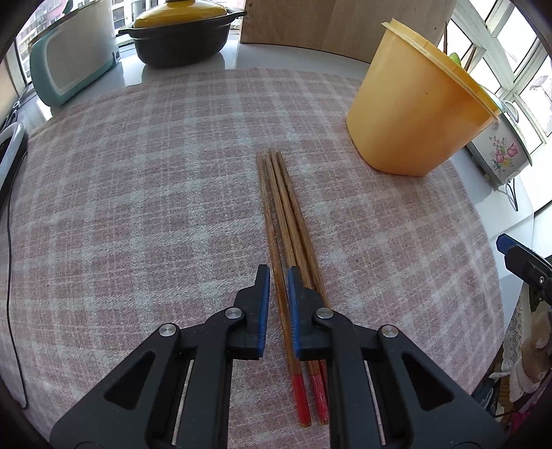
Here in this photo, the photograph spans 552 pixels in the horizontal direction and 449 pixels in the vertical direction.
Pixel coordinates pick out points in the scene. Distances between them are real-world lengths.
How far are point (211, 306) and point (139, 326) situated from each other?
2.12 inches

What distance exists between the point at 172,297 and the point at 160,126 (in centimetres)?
15.8

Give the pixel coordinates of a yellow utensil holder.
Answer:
(414,110)

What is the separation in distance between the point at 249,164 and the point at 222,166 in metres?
0.023

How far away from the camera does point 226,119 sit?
19.1 cm

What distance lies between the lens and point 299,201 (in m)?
0.169

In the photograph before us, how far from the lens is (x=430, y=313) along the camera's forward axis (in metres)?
0.149

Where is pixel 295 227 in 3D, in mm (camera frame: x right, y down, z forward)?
(13, 7, 154)

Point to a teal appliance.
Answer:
[69,65]

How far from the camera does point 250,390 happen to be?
0.104m

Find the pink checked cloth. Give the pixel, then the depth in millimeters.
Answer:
[137,193], 142 millimeters

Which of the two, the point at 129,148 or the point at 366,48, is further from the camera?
the point at 366,48

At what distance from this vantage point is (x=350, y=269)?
0.153m

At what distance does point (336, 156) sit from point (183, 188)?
0.144m

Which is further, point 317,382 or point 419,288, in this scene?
point 419,288

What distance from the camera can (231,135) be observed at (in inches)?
7.20

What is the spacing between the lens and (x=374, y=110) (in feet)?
0.550

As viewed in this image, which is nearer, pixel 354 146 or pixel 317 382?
pixel 317 382

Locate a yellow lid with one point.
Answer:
(181, 12)

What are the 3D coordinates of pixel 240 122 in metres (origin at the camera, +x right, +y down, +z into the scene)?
(-0.036, -0.094, 0.193)

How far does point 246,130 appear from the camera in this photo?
0.189 meters
